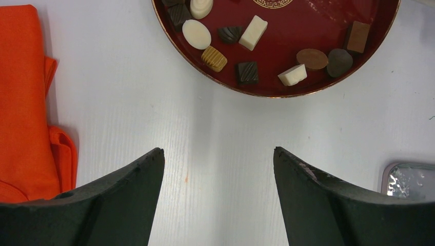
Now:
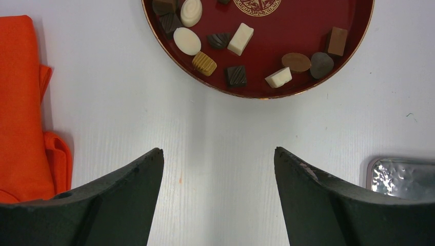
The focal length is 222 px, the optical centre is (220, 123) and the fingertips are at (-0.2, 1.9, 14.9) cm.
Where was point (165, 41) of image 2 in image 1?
[173, 34]
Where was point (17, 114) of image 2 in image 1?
[22, 107]
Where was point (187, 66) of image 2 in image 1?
[196, 61]
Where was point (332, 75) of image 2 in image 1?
[351, 73]
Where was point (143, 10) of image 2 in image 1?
[151, 0]
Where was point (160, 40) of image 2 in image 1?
[168, 32]
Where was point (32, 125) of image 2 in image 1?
[36, 119]
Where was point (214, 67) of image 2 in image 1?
[224, 63]
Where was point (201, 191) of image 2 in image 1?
[207, 191]
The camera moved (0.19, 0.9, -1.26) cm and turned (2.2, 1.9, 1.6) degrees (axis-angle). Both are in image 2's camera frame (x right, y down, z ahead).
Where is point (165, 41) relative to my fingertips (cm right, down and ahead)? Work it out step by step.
Match in image 1: (173, 34)
Lens distortion: small
Corrected for the turn = (173, 34) rotated by (-2.2, -1.9, -1.6) degrees = (164, 45)
Shift in y = 45 - 41 = 4 px, too small to triangulate
Depth ≈ 27.7 cm
Right of the camera ≈ -7.0 cm
Down from the camera ≈ -10.3 cm
Offset = (right, down, depth) - fingertips = (-7.0, -10.3, 27.7) - (-0.2, 1.9, 14.9) = (-6.8, -12.2, 12.8) cm
If I closed now, would that point be between the fingertips? no
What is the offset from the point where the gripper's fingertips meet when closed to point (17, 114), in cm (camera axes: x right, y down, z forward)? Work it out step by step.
Match in image 1: (22, 107)
Lens distortion: small
Corrected for the turn = (22, 107) rotated by (-2.2, -1.9, -1.6) degrees = (8, 121)
Shift in x = 8 - 17 = -9 px, too small to triangulate
Depth ≈ 26.1 cm
Right of the camera ≈ -24.2 cm
Down from the camera ≈ -1.2 cm
Offset = (right, down, depth) - fingertips = (-24.2, -1.2, 26.1) - (-0.2, 1.9, 14.9) = (-24.0, -3.1, 11.2) cm
If I closed now, would that point be between the fingertips? no
